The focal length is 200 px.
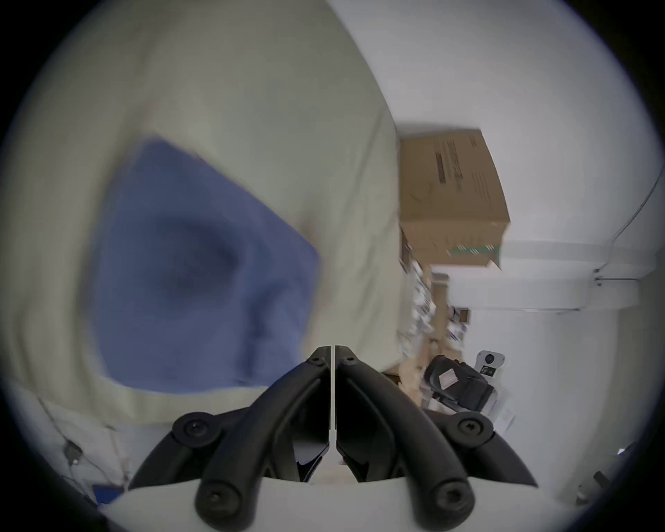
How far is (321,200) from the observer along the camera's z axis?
12.43 inches

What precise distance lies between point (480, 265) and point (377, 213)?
0.746 metres

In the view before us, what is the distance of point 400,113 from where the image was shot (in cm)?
78.7

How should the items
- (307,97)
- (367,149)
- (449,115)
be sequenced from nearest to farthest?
1. (307,97)
2. (367,149)
3. (449,115)

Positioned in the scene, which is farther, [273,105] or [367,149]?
[367,149]

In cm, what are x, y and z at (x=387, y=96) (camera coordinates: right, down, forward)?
(26.7, -83.9, 70.9)

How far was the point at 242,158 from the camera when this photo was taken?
0.629 feet

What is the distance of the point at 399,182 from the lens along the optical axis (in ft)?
2.649

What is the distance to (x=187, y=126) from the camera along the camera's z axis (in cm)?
13.1

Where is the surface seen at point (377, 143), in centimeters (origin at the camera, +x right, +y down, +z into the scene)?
(15.6, -42.8, 59.0)

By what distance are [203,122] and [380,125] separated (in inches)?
29.14

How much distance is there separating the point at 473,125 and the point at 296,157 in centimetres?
109.0

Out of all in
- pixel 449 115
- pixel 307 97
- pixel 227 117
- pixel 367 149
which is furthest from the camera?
pixel 449 115

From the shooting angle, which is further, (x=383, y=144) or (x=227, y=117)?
(x=383, y=144)

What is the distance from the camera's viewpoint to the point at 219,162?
16.8 centimetres

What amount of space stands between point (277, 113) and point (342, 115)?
0.770ft

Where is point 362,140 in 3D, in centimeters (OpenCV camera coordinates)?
(8.4, -35.3, 47.6)

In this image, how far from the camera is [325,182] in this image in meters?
0.323

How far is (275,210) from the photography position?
0.770 ft

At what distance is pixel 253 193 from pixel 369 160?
416 mm

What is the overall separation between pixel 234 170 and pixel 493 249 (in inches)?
38.86

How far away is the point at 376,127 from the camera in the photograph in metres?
0.593

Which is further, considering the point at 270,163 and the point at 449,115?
the point at 449,115
